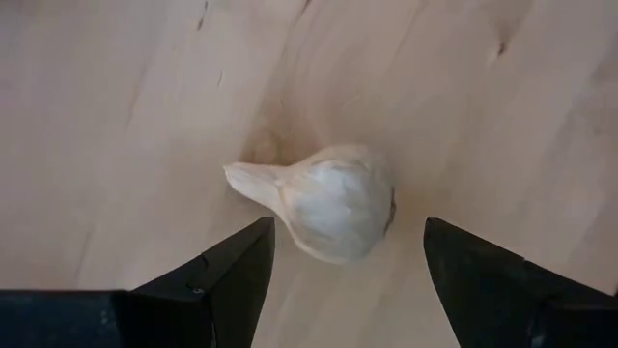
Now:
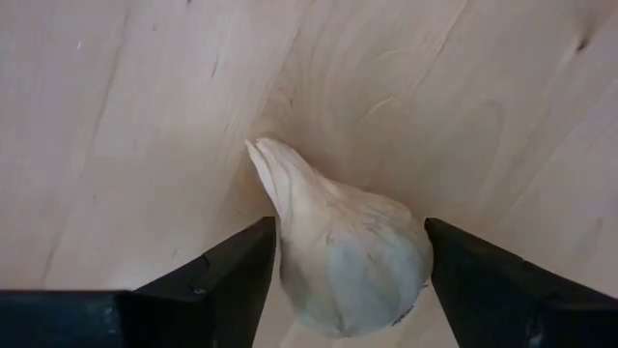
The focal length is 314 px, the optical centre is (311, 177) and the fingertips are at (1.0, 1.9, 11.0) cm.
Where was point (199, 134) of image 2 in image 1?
[208, 133]
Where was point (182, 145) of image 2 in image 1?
[194, 142]
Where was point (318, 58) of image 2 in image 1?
[300, 67]
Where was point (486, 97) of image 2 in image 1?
[430, 91]
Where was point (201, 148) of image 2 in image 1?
[210, 144]
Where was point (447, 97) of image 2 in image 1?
[401, 93]
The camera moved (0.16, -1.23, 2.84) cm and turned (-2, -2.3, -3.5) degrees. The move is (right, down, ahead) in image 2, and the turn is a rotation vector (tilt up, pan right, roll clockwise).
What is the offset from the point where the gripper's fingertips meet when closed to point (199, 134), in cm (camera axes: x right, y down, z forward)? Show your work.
Same point in image 1: (208, 133)
Lens distortion: small
Without the rotation = (208, 133) rotated by (2, 2.3, 3.5) degrees = (224, 117)
Parallax in x = 224 - 199 = 25 px
Pixels from centre = 224 - 311 = -87 px
Depth = (focal length * move right - pixels from centre * move ahead) / parallax = (314 * 0.16 - (-87) * 2.84) / 25 = (50.24 - (-247.08)) / 25 = 297.32 / 25 = 11.9 cm
Right of the camera = (x - centre x) * depth / focal length = (199 - 311) * 11.9 / 314 = -4.2 cm
Down from the camera = (y - centre y) * depth / focal length = (134 - 177) * 11.9 / 314 = -1.6 cm
Offset = (right, down, depth) - fingertips = (-4.2, -1.6, 11.9) - (1.0, 1.9, 11.0) = (-5.2, -3.5, 0.9) cm
Is that point where the fingertips would close? no
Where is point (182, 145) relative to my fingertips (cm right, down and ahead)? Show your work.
Same point in image 1: (194, 142)
Lens distortion: small
Without the rotation = (194, 142) rotated by (2, 2.3, 3.5) degrees = (210, 125)
Parallax in x = 210 - 182 = 28 px
Pixels from centre = 210 - 311 = -101 px
Depth = (focal length * move right - pixels from centre * move ahead) / parallax = (314 * 0.16 - (-101) * 2.84) / 28 = (50.24 - (-286.84)) / 28 = 337.08 / 28 = 12.0 cm
Right of the camera = (x - centre x) * depth / focal length = (182 - 311) * 12.0 / 314 = -4.9 cm
Down from the camera = (y - centre y) * depth / focal length = (145 - 177) * 12.0 / 314 = -1.2 cm
Offset = (right, down, depth) - fingertips = (-4.9, -1.2, 12.0) - (1.0, 1.9, 11.0) = (-5.9, -3.1, 1.0) cm
Is that point where the fingertips would close? no
